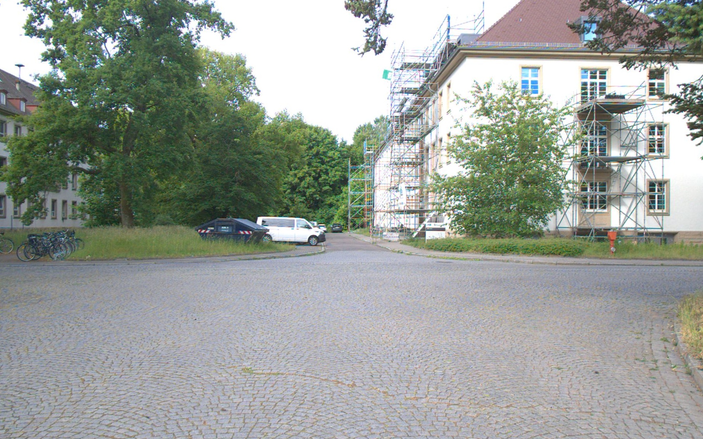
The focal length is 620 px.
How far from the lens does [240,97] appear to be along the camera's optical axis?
252 ft

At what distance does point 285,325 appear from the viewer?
30.2 feet

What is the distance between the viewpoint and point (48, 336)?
842 centimetres

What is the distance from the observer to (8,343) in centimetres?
806

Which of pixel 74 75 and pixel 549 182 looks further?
pixel 74 75

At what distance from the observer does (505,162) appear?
3472 cm

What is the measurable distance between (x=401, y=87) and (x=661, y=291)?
39951 mm

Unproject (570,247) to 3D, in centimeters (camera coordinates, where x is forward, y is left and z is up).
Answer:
(2847, -1001, -121)

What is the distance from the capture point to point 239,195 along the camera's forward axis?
61689 millimetres

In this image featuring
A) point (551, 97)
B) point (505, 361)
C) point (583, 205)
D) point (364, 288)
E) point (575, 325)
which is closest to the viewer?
point (505, 361)

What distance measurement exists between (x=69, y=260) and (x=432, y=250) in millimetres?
18652

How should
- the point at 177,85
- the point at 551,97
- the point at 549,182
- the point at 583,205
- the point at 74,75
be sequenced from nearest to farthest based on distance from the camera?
the point at 549,182, the point at 583,205, the point at 551,97, the point at 74,75, the point at 177,85

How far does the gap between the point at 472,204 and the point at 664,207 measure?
579 inches

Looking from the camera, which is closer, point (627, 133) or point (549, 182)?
point (549, 182)

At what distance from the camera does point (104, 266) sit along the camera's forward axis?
22.1 meters

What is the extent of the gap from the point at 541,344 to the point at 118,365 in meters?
5.18

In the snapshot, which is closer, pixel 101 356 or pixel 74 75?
pixel 101 356

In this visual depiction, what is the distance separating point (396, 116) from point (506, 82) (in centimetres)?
1935

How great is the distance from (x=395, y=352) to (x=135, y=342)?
329 centimetres

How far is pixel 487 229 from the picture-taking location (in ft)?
111

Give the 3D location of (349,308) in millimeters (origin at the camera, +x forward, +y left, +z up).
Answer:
(11111, 40, -1513)

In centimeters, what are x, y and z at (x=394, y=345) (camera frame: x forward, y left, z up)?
(772, -53, -148)

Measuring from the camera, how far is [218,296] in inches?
503
